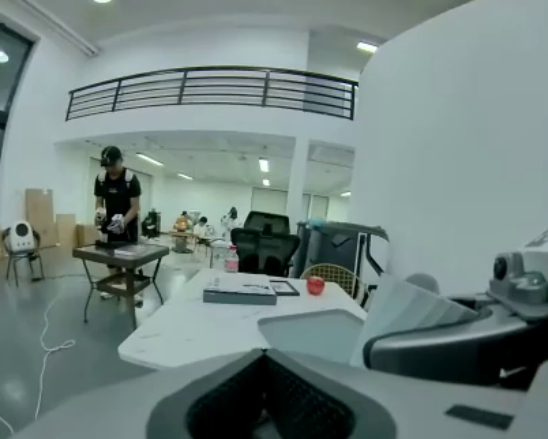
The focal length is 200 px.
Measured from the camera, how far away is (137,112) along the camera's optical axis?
10.676ft

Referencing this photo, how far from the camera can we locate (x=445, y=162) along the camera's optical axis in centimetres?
127.5

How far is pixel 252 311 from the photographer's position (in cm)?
59.5

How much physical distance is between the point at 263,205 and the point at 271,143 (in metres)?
1.922

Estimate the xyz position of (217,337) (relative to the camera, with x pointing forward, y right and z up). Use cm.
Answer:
(42.8, -13.4, -28.0)

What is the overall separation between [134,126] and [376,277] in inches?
173.96

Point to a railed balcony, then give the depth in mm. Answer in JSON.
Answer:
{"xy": [211, 90], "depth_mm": 3352}

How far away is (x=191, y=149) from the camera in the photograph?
14.690 ft

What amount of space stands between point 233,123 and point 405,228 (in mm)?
2867

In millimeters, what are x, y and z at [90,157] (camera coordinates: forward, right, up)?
(4444, -4972, 1893)

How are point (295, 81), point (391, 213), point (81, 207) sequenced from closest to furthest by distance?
point (391, 213) < point (295, 81) < point (81, 207)

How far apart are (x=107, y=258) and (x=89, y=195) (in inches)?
207.52

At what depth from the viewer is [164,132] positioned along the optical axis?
336.6 cm

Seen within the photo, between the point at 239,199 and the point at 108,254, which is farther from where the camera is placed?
the point at 239,199

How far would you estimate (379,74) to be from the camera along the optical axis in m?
2.381

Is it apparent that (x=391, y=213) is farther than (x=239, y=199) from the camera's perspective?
No

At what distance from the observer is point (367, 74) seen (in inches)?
109.70

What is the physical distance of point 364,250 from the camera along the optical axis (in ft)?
5.246
